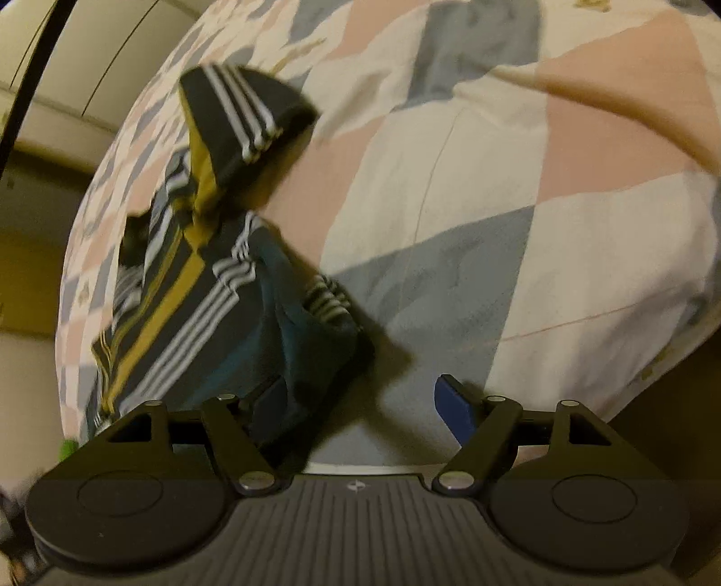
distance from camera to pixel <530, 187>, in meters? approx. 0.159 m
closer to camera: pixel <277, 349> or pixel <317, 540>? pixel <317, 540>
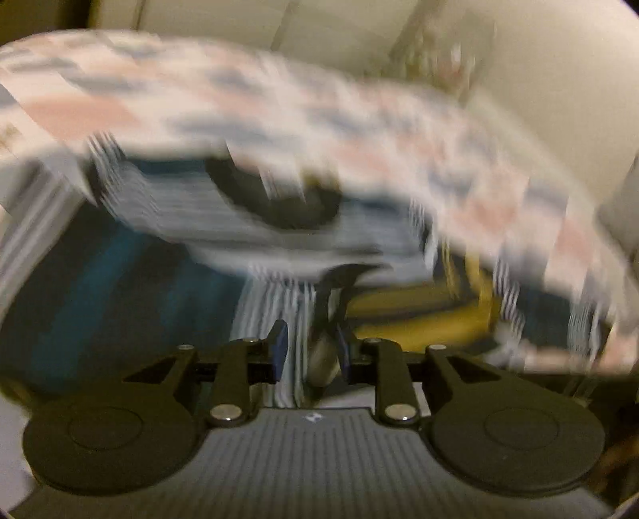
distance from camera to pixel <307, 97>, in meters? approx. 0.671 m
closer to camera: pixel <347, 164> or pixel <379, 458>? pixel <379, 458>
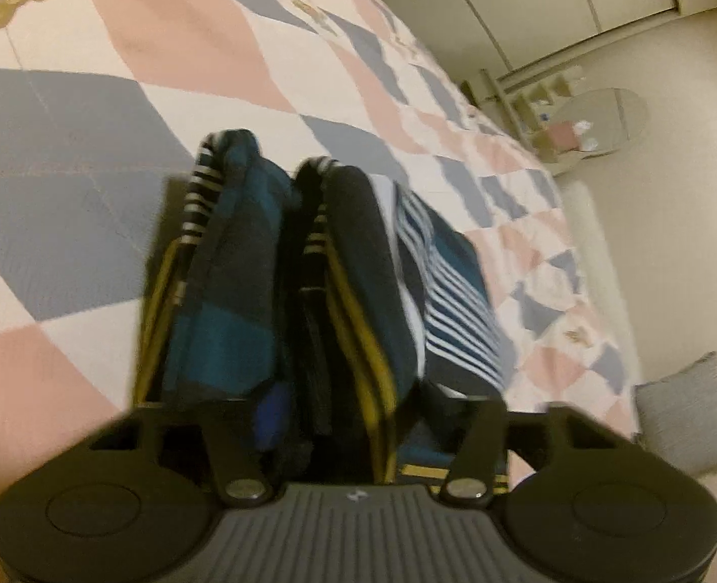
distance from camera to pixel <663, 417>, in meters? approx. 0.906 m
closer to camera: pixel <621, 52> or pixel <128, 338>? pixel <128, 338>
